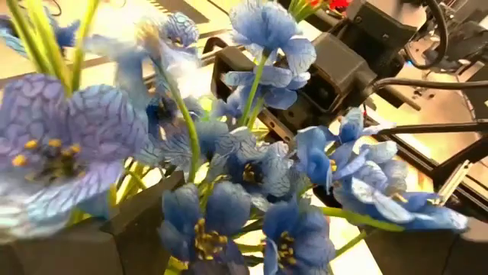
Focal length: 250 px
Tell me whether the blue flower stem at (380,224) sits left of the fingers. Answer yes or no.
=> no
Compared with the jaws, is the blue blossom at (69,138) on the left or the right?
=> left
